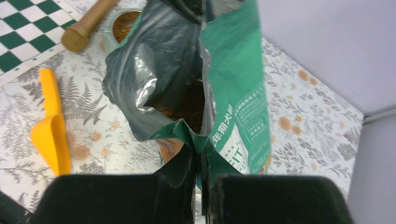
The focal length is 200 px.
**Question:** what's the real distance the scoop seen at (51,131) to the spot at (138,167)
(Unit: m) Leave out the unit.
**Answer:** 0.164

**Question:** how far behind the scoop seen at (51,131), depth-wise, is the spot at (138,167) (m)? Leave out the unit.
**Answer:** 0.077

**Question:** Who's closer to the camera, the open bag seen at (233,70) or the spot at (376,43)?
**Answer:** open bag seen at (233,70)

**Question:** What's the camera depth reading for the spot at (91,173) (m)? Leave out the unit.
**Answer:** 0.379

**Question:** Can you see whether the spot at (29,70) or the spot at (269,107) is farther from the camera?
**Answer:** spot at (269,107)

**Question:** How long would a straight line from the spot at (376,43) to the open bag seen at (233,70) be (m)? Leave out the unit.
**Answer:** 0.565

